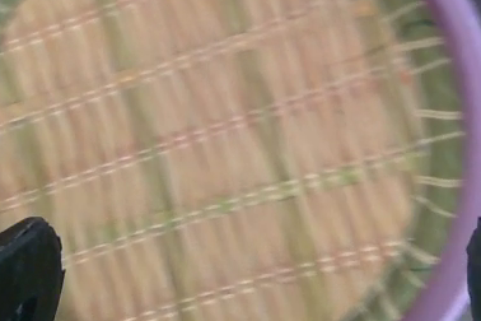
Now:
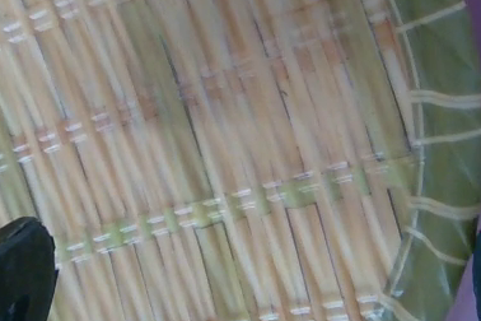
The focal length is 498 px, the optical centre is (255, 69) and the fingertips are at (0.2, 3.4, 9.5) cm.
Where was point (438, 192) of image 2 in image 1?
[436, 172]
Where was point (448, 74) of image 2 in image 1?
[442, 100]
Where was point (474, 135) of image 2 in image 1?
[458, 135]
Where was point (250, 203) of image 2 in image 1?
[315, 183]
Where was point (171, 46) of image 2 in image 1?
[267, 81]
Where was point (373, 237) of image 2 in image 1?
[395, 203]
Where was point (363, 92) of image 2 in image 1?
[389, 111]
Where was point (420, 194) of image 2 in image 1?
[425, 174]
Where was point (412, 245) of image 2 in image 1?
[420, 207]
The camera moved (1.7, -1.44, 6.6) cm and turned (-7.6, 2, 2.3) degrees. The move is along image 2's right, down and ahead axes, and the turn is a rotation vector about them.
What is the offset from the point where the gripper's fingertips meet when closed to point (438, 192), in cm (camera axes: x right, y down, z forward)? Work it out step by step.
In image 1: (436, 172)
Lens distortion: small
Corrected for the turn = (436, 172) rotated by (7.6, -2, -2.3) degrees = (416, 97)
Shift in y = 97 - 192 = -95 px
Pixels from centre = 97 - 69 = 28 px
Depth = (focal length × move down - pixels from centre × move ahead) / shift = (498 × (-1.44) - 28 × 6.6) / (-95) = (-717.12 - 184.8) / (-95) = -901.92 / (-95) = 9.5 cm
Right of the camera = (x - centre x) × depth / focal length = (438 - 255) × 9.5 / 498 = 3.5 cm
Down from the camera = (y - centre y) × depth / focal length = (192 - 69) × 9.5 / 498 = 2.3 cm
From the fingertips = (right, down, depth) - fingertips = (3.5, 2.3, 9.5) - (0.2, 3.4, 9.5) = (3.3, -1.1, 0.0) cm
Is that point where the fingertips would close? maybe
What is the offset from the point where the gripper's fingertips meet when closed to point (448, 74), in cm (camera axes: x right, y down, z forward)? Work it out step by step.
In image 1: (442, 100)
Lens distortion: small
Corrected for the turn = (442, 100) rotated by (7.6, -2, -2.3) degrees = (422, 27)
Shift in y = 27 - 74 = -47 px
Pixels from centre = 27 - 69 = -42 px
Depth = (focal length × move down - pixels from centre × move ahead) / shift = (498 × (-1.44) - (-42) × 6.6) / (-47) = (-717.12 - (-277.2)) / (-47) = -439.92 / (-47) = 9.4 cm
Right of the camera = (x - centre x) × depth / focal length = (448 - 255) × 9.4 / 498 = 3.6 cm
Down from the camera = (y - centre y) × depth / focal length = (74 - 69) × 9.4 / 498 = 0.1 cm
From the fingertips = (right, down, depth) - fingertips = (3.6, 0.1, 9.4) - (0.2, 3.4, 9.5) = (3.4, -3.3, -0.1) cm
Is that point where the fingertips would close? no
